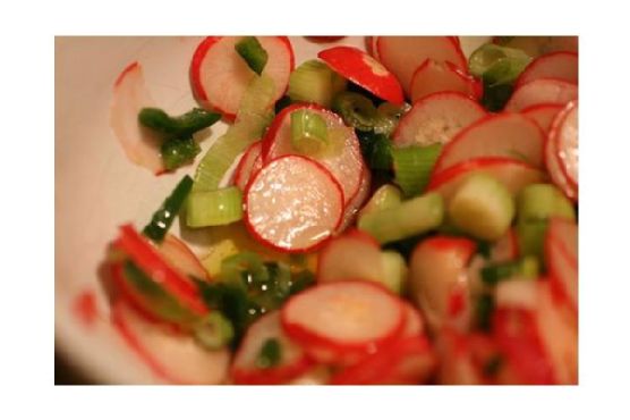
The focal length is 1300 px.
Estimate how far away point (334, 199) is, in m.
0.353
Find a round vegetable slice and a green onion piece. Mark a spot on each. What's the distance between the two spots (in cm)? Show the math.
Round vegetable slice: at (345, 317), depth ≈ 30.5 cm
Green onion piece: at (238, 134), depth ≈ 36.8 cm
Offset in the image plane ≈ 5.5 cm
Depth offset = 36.8 - 30.5 = 6.3 cm
Total distance = sqrt(offset in the image plane^2 + depth offset^2) = sqrt(5.5^2 + 6.3^2) = 8.4 cm
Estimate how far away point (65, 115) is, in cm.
32.8
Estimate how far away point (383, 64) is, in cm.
37.3
